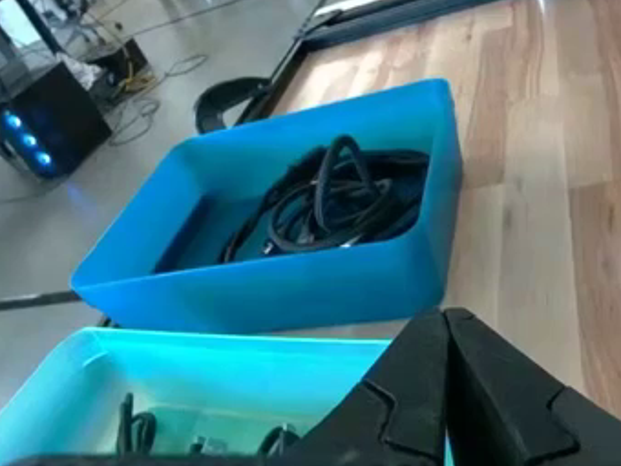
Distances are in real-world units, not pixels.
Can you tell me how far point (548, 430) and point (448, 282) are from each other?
0.314 meters

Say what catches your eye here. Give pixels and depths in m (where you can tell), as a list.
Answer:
- darker blue bin (276, 249)
- light teal bin (152, 413): 0.377 m

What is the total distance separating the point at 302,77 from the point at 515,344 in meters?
0.527

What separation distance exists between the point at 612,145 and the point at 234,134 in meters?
0.304

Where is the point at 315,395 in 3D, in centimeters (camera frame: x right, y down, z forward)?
(0.3, 8.5, 30.9)

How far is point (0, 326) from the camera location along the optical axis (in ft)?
8.238

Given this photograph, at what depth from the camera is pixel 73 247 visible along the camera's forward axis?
280.1 cm

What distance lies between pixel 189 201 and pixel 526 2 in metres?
0.437

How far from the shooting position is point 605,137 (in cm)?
40.7

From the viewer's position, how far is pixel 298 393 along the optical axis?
0.315 metres

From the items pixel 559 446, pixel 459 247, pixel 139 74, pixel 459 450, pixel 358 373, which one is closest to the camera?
pixel 559 446

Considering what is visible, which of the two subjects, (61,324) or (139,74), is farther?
(139,74)

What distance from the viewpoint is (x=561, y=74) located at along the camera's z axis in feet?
1.643

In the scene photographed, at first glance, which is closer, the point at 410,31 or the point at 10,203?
the point at 410,31

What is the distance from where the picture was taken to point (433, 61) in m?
0.632

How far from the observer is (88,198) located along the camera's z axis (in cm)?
317.7

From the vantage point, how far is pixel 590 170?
38.6 centimetres

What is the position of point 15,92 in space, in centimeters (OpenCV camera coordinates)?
(-157.8, -76.1, 345.4)
